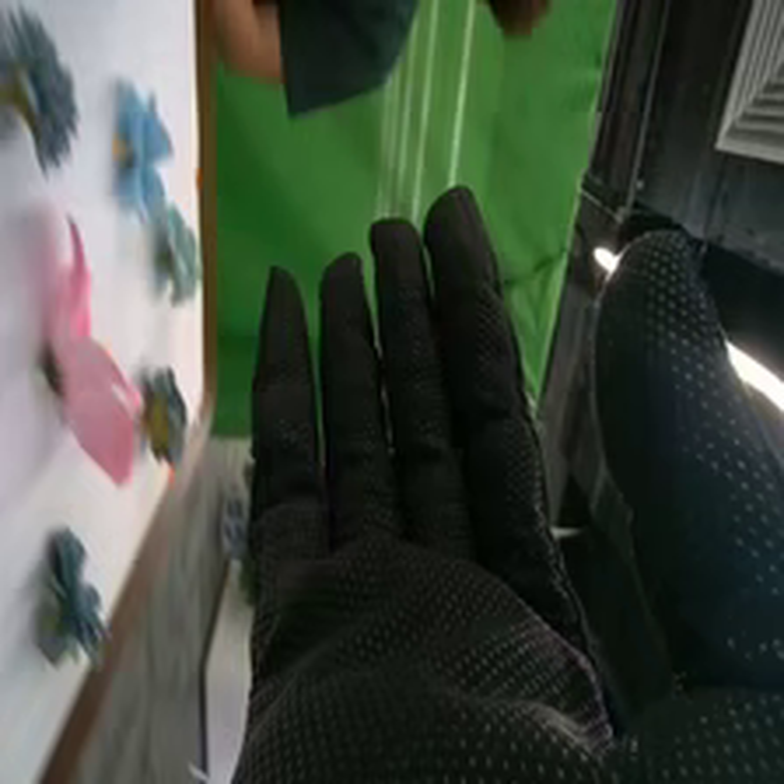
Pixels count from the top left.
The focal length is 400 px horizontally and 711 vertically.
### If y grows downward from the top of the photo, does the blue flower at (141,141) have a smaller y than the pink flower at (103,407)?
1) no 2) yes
2)

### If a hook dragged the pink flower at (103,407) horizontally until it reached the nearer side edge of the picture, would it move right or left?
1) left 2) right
1)

